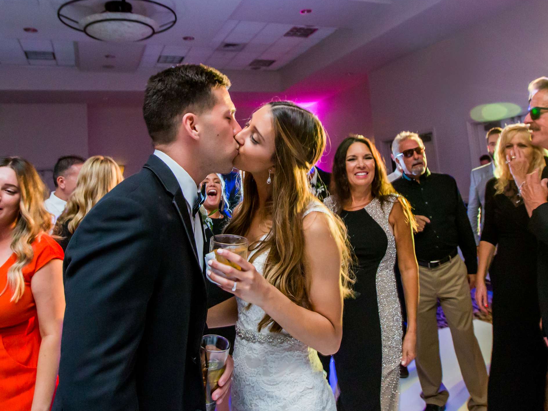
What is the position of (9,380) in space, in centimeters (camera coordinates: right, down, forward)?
(-104, 69, 166)

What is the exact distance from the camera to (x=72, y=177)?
382 centimetres

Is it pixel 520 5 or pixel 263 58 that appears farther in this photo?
pixel 263 58

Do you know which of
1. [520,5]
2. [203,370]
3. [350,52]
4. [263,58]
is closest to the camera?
[203,370]

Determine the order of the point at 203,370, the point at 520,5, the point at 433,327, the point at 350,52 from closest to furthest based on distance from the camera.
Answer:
the point at 203,370 → the point at 433,327 → the point at 520,5 → the point at 350,52

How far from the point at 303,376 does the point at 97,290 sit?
0.90 metres

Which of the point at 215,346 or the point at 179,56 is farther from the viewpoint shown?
the point at 179,56

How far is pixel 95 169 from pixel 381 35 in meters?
5.88

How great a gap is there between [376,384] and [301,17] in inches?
247

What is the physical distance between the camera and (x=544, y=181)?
2.00 m

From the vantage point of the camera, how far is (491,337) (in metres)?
4.37

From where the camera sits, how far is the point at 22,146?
33.6 feet

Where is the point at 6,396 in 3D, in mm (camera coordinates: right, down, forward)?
(-1049, 749, 1650)

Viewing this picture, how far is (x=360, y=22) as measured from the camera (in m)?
7.53

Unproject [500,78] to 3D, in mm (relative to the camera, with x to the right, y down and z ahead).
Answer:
(3357, -1880, 6434)

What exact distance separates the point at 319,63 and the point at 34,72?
616 centimetres

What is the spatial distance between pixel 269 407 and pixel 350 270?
1105 mm

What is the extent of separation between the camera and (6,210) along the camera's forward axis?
1.85m

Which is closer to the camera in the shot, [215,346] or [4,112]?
[215,346]

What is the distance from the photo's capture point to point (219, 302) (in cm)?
181

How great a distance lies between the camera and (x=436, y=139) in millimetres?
7744

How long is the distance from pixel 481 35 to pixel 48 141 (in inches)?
378

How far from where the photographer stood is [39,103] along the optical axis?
34.0 feet
